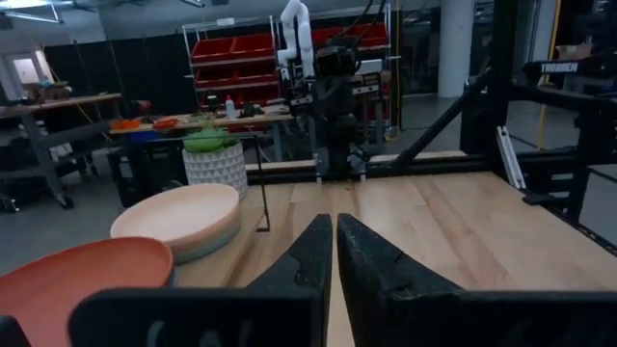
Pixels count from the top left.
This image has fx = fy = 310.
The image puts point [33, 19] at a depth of 444 centimetres.
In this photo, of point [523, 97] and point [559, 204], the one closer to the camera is point [559, 204].
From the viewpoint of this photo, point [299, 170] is 82 centimetres away.
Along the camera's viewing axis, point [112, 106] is 369 centimetres out.
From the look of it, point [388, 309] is 6 centimetres from the camera.
